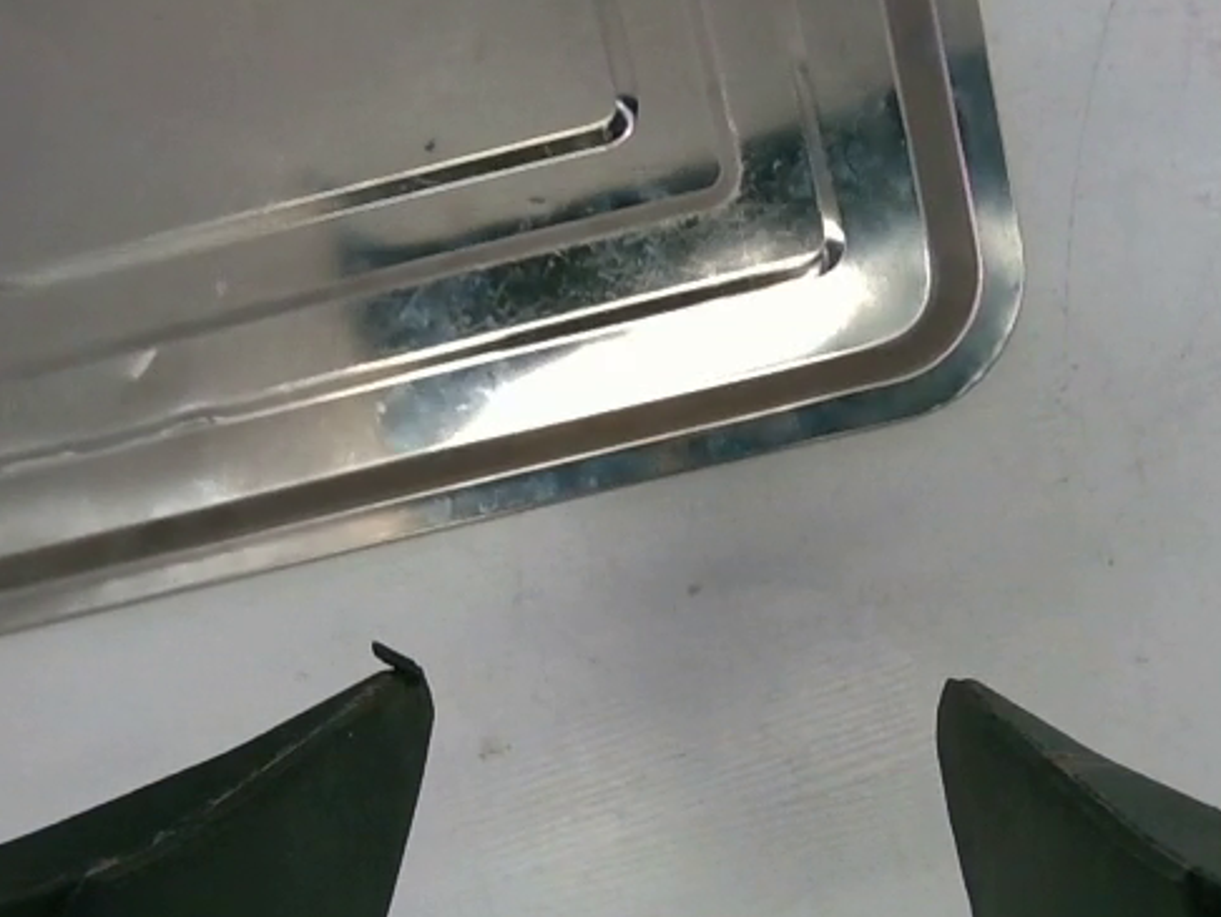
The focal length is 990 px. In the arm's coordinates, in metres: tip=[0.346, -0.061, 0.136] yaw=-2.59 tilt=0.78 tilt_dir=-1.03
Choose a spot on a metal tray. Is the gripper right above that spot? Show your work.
Metal tray: at (295, 272)
Spot straight below the gripper: (701, 599)
Offset right in the picture ≈ -0.106 m
Offset up in the picture ≈ 0.086 m
Picture right, in the arm's axes = (cos(yaw), sin(yaw)) = (cos(-2.59), sin(-2.59)) = (-0.852, -0.524)
Picture up, in the arm's axes = (-sin(yaw), cos(yaw)) = (0.524, -0.852)
Move = offset right × picture right + offset up × picture up = -0.106 × (-0.852, -0.524) + 0.086 × (0.524, -0.852) = (0.135, -0.018) m
Target = tip + move = (0.346, -0.061) + (0.135, -0.018) = (0.481, -0.079) m
Distance to move = √(0.135² + (-0.018)²) = 0.136 m
Lined up (within 0.02 m)? 0.136 ≥ 0.02, so no
